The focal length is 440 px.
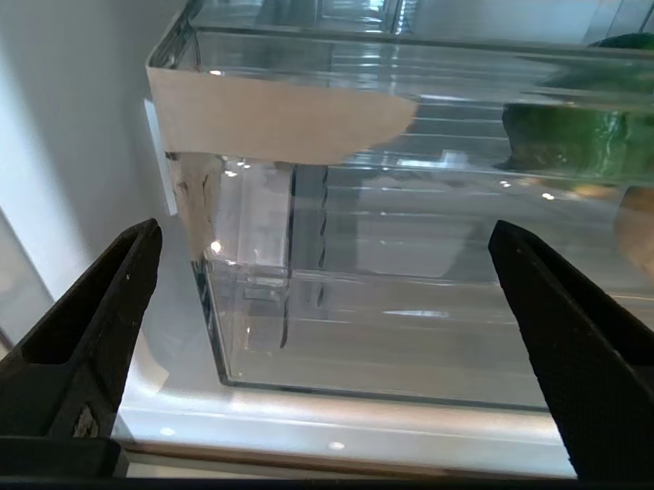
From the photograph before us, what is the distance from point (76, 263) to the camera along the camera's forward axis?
0.140 m

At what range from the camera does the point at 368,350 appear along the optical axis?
0.197 m

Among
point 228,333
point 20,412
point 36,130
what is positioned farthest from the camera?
point 228,333

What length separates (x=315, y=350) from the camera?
0.193 m

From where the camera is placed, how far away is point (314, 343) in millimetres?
194

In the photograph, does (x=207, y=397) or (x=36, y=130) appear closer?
(x=36, y=130)

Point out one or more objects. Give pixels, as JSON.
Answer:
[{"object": "glossy green bell pepper", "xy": [597, 137]}]

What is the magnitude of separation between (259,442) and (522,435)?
0.393 feet

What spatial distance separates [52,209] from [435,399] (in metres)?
0.165

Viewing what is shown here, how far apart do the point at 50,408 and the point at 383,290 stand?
0.160 meters

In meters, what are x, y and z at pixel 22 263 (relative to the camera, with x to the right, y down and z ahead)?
(-0.095, 0.006, 0.129)

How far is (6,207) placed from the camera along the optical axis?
116 millimetres

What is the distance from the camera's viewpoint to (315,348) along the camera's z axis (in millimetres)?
193

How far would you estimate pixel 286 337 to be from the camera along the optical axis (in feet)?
0.628

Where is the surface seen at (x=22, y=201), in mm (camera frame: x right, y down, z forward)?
(-86, -12, 118)

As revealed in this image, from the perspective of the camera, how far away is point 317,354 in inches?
7.58

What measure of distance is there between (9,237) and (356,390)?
0.468 ft

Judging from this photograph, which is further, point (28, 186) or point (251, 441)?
point (251, 441)
